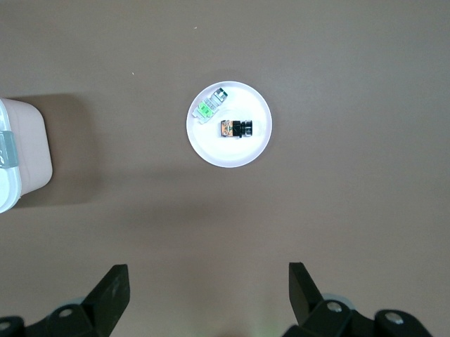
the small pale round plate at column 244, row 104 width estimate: 18.5 cm
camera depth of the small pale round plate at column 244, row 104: 59.5 cm
